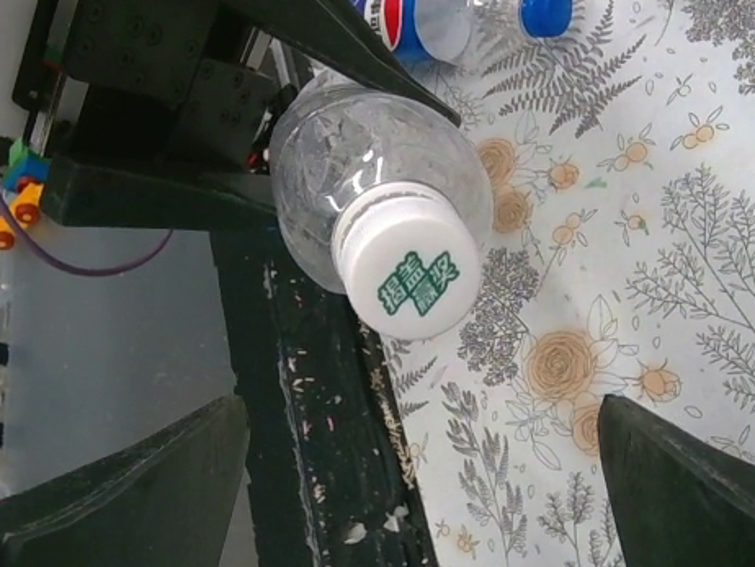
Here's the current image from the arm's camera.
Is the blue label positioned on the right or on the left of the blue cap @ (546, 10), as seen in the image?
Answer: Left
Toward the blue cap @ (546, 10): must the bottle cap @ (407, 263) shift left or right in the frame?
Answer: Right
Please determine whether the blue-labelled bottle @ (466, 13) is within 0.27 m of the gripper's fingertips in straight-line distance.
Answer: No
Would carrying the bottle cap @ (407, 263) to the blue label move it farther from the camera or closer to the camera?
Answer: Farther
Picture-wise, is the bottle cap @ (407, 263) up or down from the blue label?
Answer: Down
